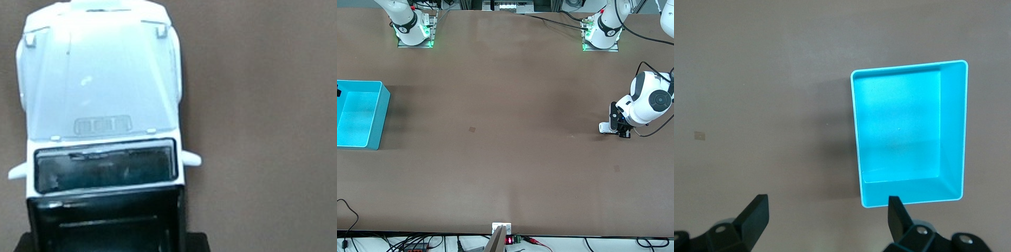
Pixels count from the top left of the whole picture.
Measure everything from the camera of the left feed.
Estimate depth: the jeep seen at x=99, y=107. [centimetres] Round it. Answer in a sentence.
=> The jeep seen at x=99, y=107 appears at a camera distance of 14 cm.
Give the 3D distance separating the jeep seen at x=99, y=107 and the spot at pixel x=169, y=82. [centimetres] Round it. Answer in a sentence.
=> The 3D distance between the jeep seen at x=99, y=107 and the spot at pixel x=169, y=82 comes to 2 cm.
Can you measure the spot at pixel x=97, y=21 to the spot at pixel x=320, y=110? [centimetres] Round it. Answer in a sentence.
=> Going straight from the spot at pixel x=97, y=21 to the spot at pixel x=320, y=110 covers 10 cm.
How far is the spot at pixel x=139, y=80 from me, looking through this camera? [centimetres] Round it. Answer in a sentence.
=> In this image, the depth of the spot at pixel x=139, y=80 is roughly 14 cm.
